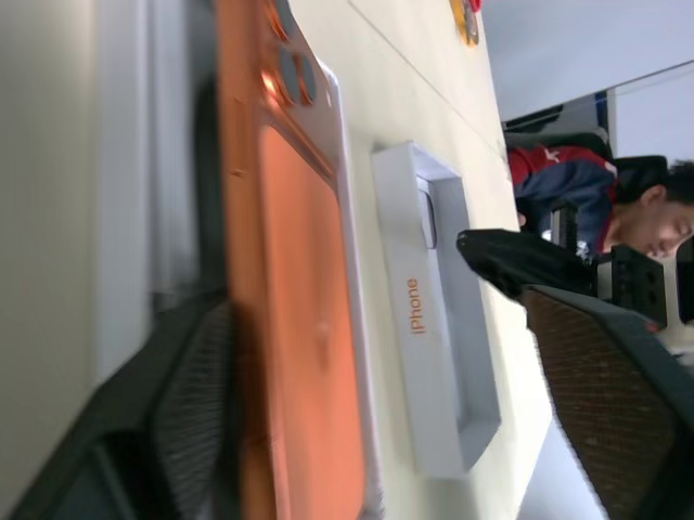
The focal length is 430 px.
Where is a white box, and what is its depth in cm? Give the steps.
Position in the image: (447, 438)
Edges: (412, 143), (463, 475)
Size in the image = √((463 − 412)² + (475 − 143)²) = 336 px
Actual size ≈ 20.3 cm
Distance = focal length × actual size ÷ size in the image = 430 × 20.3 ÷ 336 = 26.0 cm
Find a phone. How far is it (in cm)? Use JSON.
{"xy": [301, 450], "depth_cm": 9.2}
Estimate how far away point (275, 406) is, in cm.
8.5
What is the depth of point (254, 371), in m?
0.09
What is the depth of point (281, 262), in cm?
9.6
